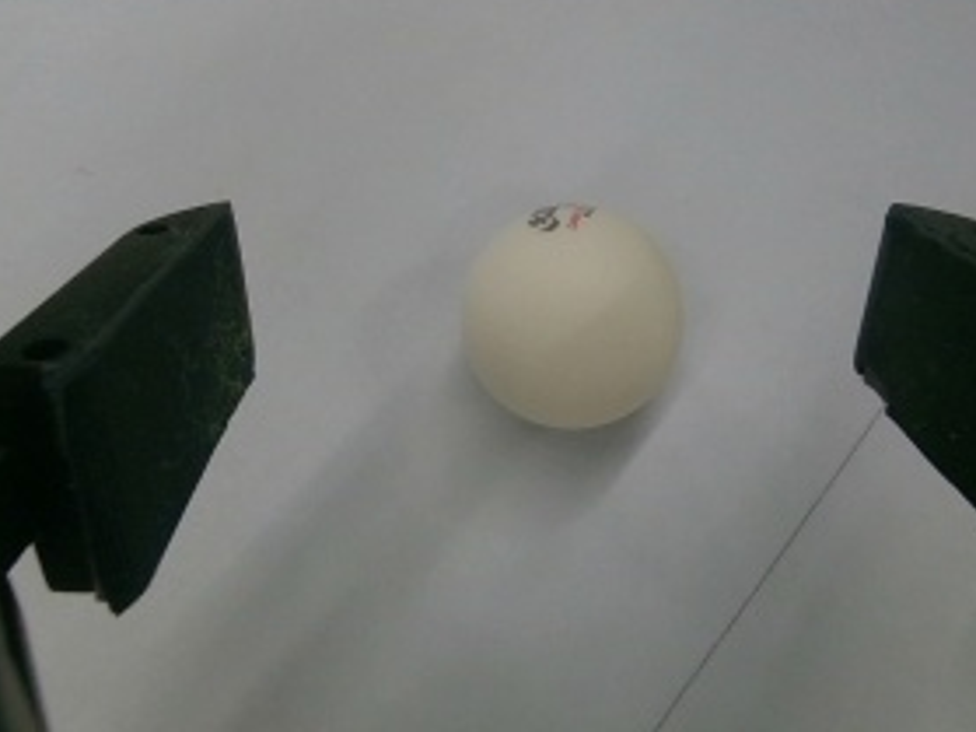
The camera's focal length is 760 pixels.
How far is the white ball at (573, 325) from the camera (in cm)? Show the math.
Physical span: about 3.8 cm
Edge pixels: (573, 204), (573, 429)
Apparent span = 429 - 204 = 225 px
Depth = focal length * physical span / apparent span = 760 * 3.8 / 225 = 12.8 cm
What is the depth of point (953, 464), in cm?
8.6
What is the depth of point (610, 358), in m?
0.122
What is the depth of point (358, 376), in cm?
15.1
